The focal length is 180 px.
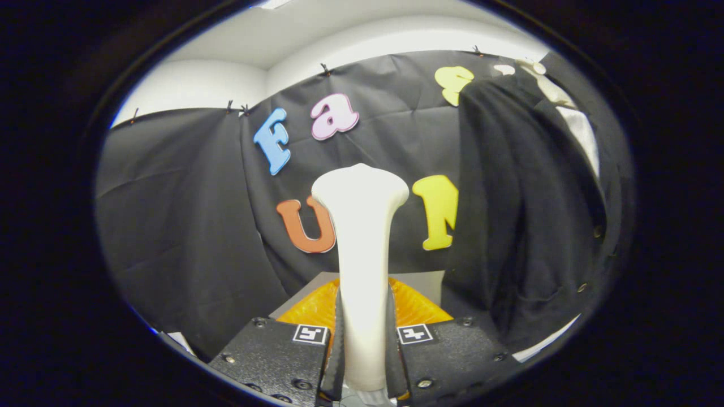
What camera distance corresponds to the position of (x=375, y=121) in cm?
59.7

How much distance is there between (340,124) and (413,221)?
1.639 ft

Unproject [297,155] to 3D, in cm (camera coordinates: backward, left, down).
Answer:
(-69.2, 29.1, -24.1)

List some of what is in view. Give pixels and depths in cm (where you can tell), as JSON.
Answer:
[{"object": "black garment", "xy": [520, 226], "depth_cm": 16.6}, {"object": "white garment steamer", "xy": [361, 255]}]

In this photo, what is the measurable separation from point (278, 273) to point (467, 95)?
1.083 m

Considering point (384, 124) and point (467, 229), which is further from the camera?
point (384, 124)

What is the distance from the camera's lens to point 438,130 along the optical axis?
55.0 cm

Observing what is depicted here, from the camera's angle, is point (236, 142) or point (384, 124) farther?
point (236, 142)

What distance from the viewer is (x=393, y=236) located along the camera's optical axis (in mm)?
663

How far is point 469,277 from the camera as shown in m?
0.238

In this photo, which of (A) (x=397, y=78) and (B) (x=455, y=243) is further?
(A) (x=397, y=78)

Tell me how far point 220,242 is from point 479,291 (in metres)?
0.904

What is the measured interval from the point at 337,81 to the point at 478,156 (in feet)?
2.358

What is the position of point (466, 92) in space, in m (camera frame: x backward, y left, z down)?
(-0.184, -0.147, -0.190)

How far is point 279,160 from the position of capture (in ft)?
2.340

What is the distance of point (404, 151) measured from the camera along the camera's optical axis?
59.8 cm

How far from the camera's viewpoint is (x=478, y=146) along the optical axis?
199 millimetres

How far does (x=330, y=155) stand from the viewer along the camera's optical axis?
26.07 inches
